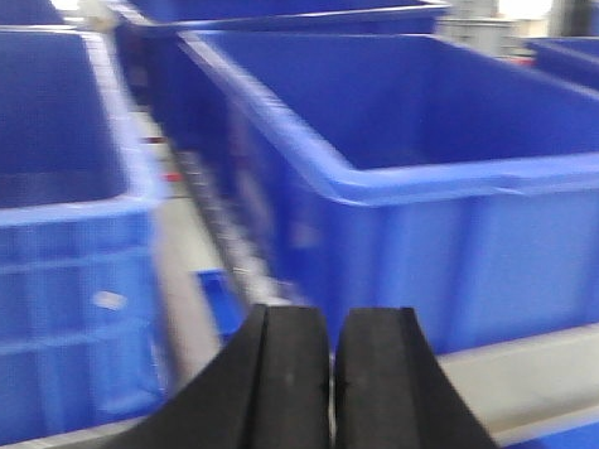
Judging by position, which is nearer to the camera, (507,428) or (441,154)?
(507,428)

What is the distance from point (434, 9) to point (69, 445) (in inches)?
32.09

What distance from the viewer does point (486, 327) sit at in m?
0.487

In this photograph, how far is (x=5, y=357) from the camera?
34.9cm

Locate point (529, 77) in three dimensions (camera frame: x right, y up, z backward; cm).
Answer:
(24.8, 15.9, -66.4)

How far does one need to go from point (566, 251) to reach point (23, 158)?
0.567 m

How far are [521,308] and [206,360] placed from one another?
24.8 centimetres

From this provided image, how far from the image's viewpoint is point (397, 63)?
0.841 meters

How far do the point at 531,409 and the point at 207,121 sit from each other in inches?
17.88

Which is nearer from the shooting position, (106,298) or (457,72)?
(106,298)

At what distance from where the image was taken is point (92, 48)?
607mm

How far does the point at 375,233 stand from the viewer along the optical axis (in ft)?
1.327

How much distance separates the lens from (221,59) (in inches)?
23.13

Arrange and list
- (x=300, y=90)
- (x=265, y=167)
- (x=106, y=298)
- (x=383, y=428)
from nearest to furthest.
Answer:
(x=383, y=428)
(x=106, y=298)
(x=265, y=167)
(x=300, y=90)

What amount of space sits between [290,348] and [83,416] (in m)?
0.315

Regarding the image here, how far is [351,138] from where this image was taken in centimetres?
87.7

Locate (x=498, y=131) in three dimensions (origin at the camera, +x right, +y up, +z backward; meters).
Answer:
(0.233, 0.108, -0.721)

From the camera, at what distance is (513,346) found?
1.636ft

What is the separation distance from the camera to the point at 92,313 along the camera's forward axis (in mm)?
349

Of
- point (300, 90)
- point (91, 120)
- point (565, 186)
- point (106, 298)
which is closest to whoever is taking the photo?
point (106, 298)

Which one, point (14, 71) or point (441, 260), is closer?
point (441, 260)

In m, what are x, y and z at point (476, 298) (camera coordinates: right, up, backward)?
(0.132, -0.055, -0.465)

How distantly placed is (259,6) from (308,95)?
498 mm
